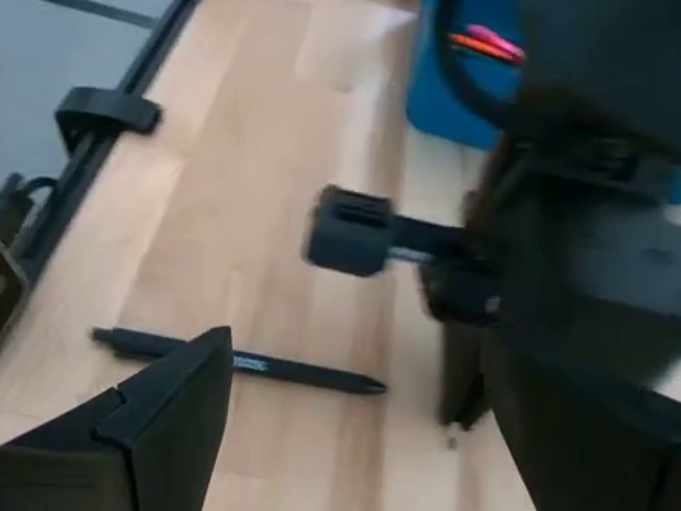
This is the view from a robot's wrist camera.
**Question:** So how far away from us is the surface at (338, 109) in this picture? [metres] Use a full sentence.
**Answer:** From the lens, the surface at (338, 109) is about 0.365 metres away.

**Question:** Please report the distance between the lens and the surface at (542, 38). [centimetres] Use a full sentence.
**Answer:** The surface at (542, 38) is at a depth of 11.8 centimetres.

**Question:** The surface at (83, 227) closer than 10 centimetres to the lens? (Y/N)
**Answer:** N

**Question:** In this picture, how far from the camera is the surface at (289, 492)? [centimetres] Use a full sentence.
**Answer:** The surface at (289, 492) is at a depth of 21.1 centimetres.

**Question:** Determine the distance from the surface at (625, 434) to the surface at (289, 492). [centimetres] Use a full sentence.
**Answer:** The direct distance between the surface at (625, 434) and the surface at (289, 492) works out to 17.5 centimetres.

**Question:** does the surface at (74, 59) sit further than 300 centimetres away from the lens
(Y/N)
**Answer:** N

